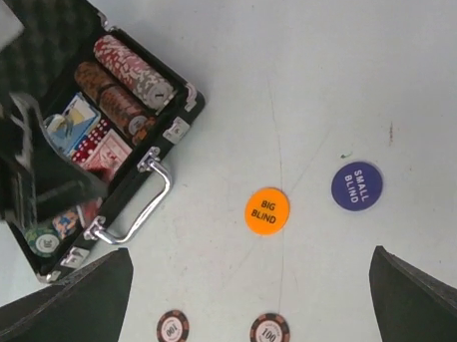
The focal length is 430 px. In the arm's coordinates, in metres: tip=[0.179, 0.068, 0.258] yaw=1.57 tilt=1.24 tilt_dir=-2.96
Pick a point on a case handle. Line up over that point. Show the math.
Case handle: pixel (151, 163)
Spot straight below the gripper: (386, 312)
Offset right in the picture ≈ -0.240 m
Offset up in the picture ≈ 0.173 m
Picture right, in the arm's axes = (cos(yaw), sin(yaw)) = (cos(1.57), sin(1.57)) = (0.001, 1.000)
Picture up, in the arm's axes = (-sin(yaw), cos(yaw)) = (-1.000, 0.001)
Move = offset right × picture right + offset up × picture up = -0.240 × (0.001, 1.000) + 0.173 × (-1.000, 0.001) = (-0.173, -0.240) m
New position = tip + move = (0.179, 0.068) + (-0.173, -0.240) = (0.006, -0.172) m
Length of the move = √((-0.173)² + (-0.240)²) = 0.296 m
Lined up to begin with (within 0.02 m)? 0.296 ≥ 0.02, so no
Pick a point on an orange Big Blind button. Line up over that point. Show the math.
Orange Big Blind button: pixel (265, 212)
Spot straight below the gripper: (386, 312)
Offset right in the picture ≈ -0.110 m
Offset up in the picture ≈ 0.103 m
Picture right, in the arm's axes = (cos(yaw), sin(yaw)) = (cos(1.57), sin(1.57)) = (0.001, 1.000)
Picture up, in the arm's axes = (-sin(yaw), cos(yaw)) = (-1.000, 0.001)
Move = offset right × picture right + offset up × picture up = -0.110 × (0.001, 1.000) + 0.103 × (-1.000, 0.001) = (-0.103, -0.110) m
New position = tip + move = (0.179, 0.068) + (-0.103, -0.110) = (0.076, -0.042) m
Length of the move = √((-0.103)² + (-0.110)²) = 0.151 m
Lined up to begin with (within 0.02 m)? 0.151 ≥ 0.02, so no
